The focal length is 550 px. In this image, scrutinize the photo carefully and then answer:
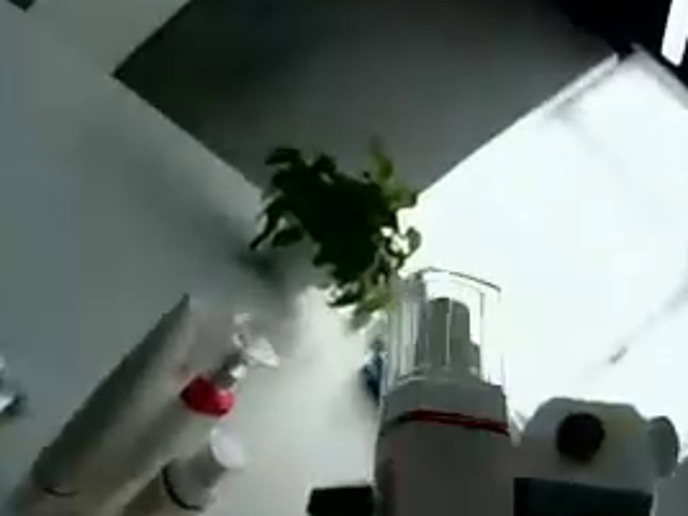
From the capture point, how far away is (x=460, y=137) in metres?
2.724

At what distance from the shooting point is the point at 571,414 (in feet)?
0.775

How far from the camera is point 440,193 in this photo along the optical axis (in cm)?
270.9

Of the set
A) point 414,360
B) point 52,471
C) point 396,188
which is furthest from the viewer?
point 396,188

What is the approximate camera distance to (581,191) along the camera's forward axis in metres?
2.486

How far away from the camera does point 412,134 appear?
2.802 meters

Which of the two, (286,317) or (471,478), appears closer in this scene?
(471,478)

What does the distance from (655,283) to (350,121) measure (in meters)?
1.777

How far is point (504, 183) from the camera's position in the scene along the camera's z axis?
103.11 inches

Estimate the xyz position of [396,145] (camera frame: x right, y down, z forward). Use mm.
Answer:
(262, -596, 2817)

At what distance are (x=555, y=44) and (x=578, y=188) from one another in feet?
2.877

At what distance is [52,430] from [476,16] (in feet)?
10.172

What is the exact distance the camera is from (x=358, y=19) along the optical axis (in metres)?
3.077

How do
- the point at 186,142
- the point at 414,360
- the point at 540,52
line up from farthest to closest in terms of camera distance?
the point at 540,52
the point at 186,142
the point at 414,360

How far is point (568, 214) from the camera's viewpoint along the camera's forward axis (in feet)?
8.132

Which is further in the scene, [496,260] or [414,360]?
[496,260]

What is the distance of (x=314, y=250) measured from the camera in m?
1.093

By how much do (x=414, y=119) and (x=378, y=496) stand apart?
284.4cm

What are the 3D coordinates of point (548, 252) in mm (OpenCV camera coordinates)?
(962, -43, 2470)

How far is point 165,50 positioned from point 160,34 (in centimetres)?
15.6

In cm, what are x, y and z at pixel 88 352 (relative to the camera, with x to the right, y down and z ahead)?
(-22.7, 7.4, 44.0)

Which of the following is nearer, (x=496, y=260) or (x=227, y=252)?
(x=227, y=252)

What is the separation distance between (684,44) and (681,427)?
1.783 metres
